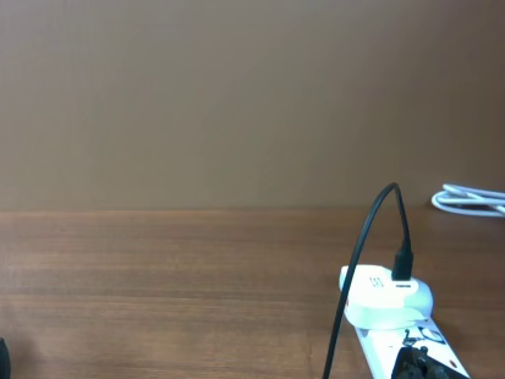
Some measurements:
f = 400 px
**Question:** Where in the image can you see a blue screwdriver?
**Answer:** I don't see a blue screwdriver.

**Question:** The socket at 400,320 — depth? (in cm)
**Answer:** 32.6 cm

